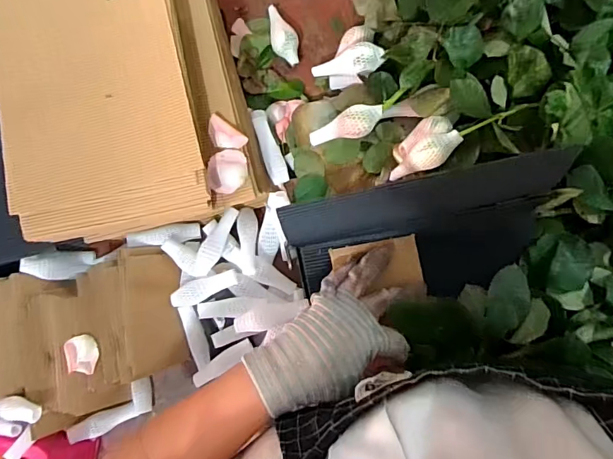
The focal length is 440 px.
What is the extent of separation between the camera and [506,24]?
0.478 metres

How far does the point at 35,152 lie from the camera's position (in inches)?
17.94

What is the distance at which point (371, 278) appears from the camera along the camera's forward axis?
0.406 meters

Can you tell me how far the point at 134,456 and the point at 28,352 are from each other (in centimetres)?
26.1

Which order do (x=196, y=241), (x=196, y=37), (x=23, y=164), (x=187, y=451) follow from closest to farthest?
1. (x=187, y=451)
2. (x=23, y=164)
3. (x=196, y=37)
4. (x=196, y=241)

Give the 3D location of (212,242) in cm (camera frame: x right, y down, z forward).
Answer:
(-11.7, 1.6, 54.0)

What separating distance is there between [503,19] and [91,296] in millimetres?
550

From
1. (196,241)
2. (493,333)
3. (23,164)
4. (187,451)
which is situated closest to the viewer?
(187,451)

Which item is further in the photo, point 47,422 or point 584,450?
point 47,422

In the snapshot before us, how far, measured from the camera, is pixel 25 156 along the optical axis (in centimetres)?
45.3

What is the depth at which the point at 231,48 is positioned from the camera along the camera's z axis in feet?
1.854

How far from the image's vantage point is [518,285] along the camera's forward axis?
39.0 cm

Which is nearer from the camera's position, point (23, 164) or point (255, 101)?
point (23, 164)

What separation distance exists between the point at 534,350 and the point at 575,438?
0.152 metres

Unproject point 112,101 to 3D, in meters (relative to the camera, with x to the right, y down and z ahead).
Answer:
(-0.214, -0.142, 0.473)

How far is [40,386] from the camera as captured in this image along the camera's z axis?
1.687ft

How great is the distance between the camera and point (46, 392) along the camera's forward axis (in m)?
0.511

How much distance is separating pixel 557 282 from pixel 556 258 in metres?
0.022

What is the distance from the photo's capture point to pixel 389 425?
10.99 inches

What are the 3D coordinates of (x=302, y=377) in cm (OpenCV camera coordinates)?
(-0.4, 11.4, 34.3)

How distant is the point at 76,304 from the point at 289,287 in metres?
0.262

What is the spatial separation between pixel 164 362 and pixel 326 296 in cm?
27.2

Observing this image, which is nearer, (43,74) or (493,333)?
(493,333)
